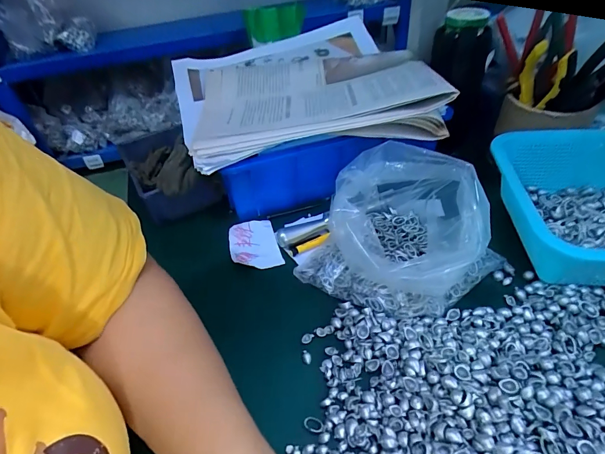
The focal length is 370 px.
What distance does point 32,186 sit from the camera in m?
0.189

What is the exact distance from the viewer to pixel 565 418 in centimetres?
24.9

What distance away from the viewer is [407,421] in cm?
26.3

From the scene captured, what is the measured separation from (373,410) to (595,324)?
0.651 feet

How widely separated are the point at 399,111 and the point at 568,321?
0.794 feet

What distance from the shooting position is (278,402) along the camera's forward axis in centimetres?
29.0

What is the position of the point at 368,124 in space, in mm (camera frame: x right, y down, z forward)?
(69, -107, 383)

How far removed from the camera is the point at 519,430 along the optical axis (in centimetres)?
25.0

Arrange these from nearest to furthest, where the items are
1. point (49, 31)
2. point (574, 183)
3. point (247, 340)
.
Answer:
point (247, 340) → point (574, 183) → point (49, 31)

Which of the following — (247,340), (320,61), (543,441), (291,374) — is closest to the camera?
(543,441)

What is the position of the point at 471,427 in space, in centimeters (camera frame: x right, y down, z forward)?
(11.7, 13.8, 25.3)

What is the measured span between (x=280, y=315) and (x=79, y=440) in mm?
211

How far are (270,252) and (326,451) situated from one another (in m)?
0.202

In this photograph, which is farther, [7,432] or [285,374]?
[285,374]

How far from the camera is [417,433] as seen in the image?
25.7 cm

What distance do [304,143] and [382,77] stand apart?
12.4cm

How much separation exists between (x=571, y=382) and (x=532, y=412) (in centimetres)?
4.0

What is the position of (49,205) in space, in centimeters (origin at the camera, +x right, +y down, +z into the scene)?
(-13.5, -1.1, 19.4)

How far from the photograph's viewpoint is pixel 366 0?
49.16 inches

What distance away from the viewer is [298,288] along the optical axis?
0.371 meters

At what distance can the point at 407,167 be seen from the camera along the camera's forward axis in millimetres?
368

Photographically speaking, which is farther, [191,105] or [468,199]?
[191,105]

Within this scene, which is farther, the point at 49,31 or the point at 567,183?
the point at 49,31
